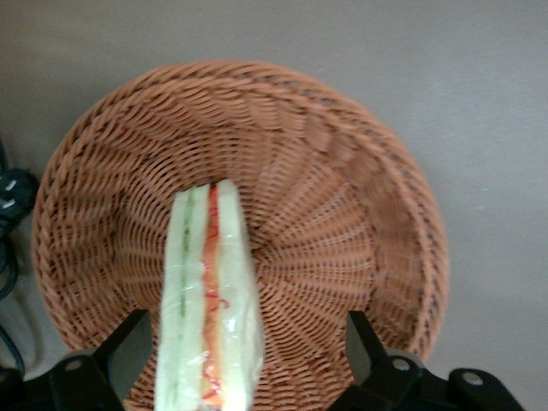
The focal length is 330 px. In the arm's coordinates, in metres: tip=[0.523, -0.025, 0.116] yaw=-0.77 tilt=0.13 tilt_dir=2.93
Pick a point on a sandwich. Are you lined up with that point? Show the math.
Sandwich: pixel (207, 308)
Going straight down, the gripper lands at: (273, 248)
Offset right in the image ≈ -0.031 m
Offset up in the image ≈ -0.013 m
Image right, in the arm's axes = (cos(yaw), sin(yaw)) = (cos(-0.77), sin(-0.77)) = (0.718, -0.696)
Image up, in the arm's axes = (-sin(yaw), cos(yaw)) = (0.696, 0.718)
Move = offset right × image right + offset up × image up = -0.031 × (0.718, -0.696) + (-0.013) × (0.696, 0.718) = (-0.031, 0.012) m
Goal = tip + move = (0.523, -0.025) + (-0.031, 0.012) = (0.492, -0.013) m
Distance to move = √((-0.031)² + 0.012²) = 0.033 m
Lined up (within 0.02 m)? 0.033 ≥ 0.02, so no
